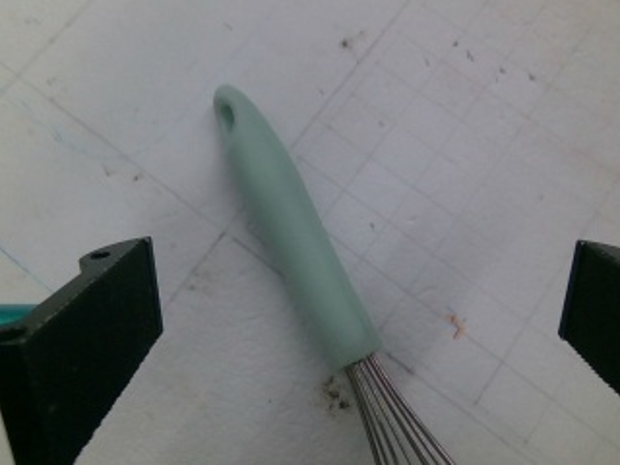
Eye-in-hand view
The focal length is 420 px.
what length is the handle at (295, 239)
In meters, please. Approximately 0.129m.
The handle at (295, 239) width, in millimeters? Approximately 24mm.
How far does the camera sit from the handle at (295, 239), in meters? Approximately 0.169m.
